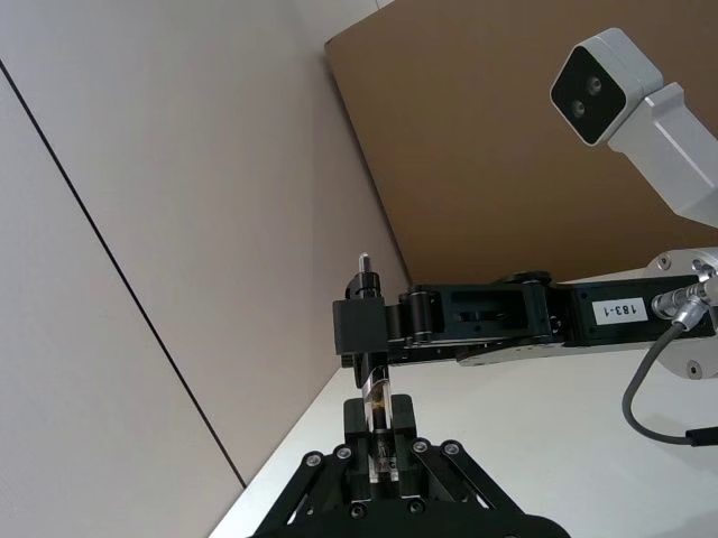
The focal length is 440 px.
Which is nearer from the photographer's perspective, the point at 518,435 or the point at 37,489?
the point at 37,489

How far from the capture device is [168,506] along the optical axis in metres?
0.437

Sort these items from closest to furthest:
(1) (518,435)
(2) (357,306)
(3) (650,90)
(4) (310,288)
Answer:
(2) (357,306), (3) (650,90), (1) (518,435), (4) (310,288)

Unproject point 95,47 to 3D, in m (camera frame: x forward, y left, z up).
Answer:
(0.469, 0.284, 0.231)

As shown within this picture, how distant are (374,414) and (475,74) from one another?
701 mm

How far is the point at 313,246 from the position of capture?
724 millimetres

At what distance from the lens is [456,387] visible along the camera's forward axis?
55.1cm

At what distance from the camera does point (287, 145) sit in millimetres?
717

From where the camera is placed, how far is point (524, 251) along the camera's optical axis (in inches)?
32.11

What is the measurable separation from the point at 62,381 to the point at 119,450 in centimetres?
8.4

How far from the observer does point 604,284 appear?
17.3cm

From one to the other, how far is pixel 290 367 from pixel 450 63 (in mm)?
559

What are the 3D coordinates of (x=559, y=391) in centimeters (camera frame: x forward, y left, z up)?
(47.0, -21.2, -13.8)

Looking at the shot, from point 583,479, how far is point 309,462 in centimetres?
30.6

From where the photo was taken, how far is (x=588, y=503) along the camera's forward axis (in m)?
0.339

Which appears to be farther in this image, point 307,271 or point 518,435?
point 307,271

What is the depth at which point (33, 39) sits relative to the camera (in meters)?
0.417
